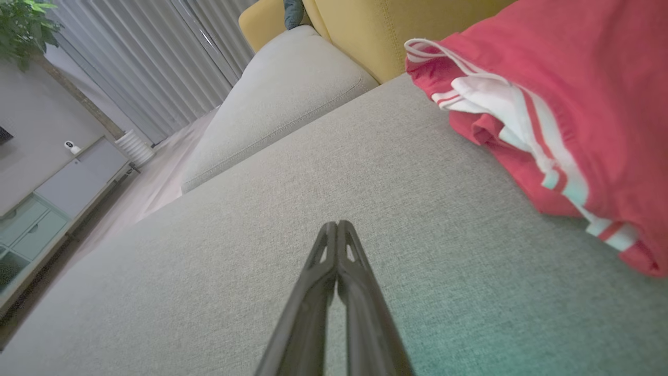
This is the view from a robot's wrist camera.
How far is the garment at pixel (x=563, y=104) from where the picture was taken, in inches?
Answer: 5.0 in
What's farther from the viewpoint: the low cabinet at pixel (x=46, y=198) or the point at (x=86, y=351)?
Answer: the low cabinet at pixel (x=46, y=198)
Along the viewing direction, how far away is the point at (x=430, y=194), in inches?
Answer: 6.8 in
How far is the point at (x=619, y=238) from me, looking through this camera, in inches?
Answer: 3.9 in
Distance between the garment at pixel (x=563, y=104) and the low cabinet at pixel (x=46, y=198) please
Give it in inches.
Answer: 115.3 in
how far away is the point at (x=242, y=178) from the camera in this shot
Give it in inches.
Answer: 13.1 in
